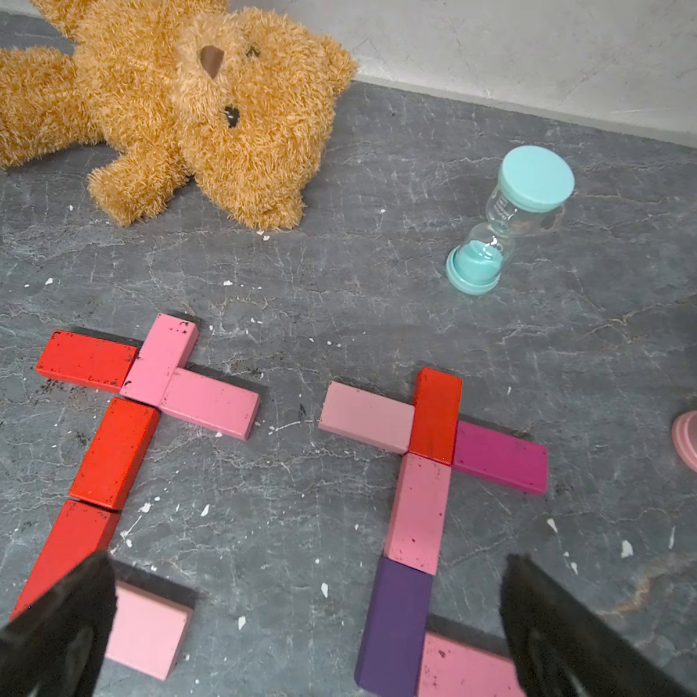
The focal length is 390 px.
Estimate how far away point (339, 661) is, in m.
0.220
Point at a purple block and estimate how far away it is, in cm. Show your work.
Position in the image: (398, 628)
Endpoints: (365, 623), (424, 634)
Apparent size = √((424 - 365)² + (634 - 623)²) = 60 px
True size ≈ 3.3 cm
Distance = focal length · true size / apparent size = 390 · 3.3 / 60 = 21.4 cm
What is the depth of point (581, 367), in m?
0.297
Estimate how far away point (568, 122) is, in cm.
42.3
